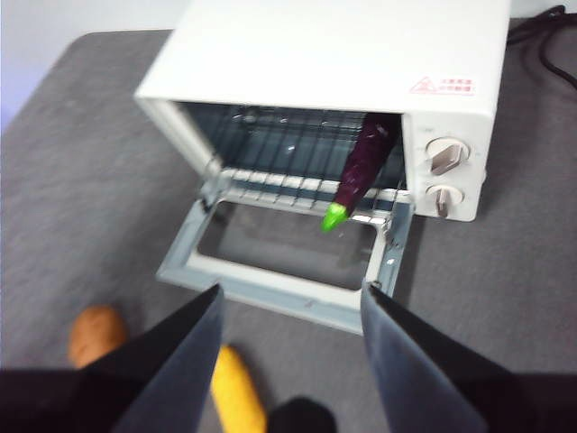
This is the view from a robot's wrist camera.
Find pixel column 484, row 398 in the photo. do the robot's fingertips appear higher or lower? higher
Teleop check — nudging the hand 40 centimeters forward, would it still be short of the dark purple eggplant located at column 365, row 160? no
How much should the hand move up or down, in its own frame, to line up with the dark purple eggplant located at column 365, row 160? 2.8 centimeters down
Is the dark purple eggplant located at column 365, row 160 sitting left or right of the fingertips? right
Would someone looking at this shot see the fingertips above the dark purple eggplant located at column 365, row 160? no
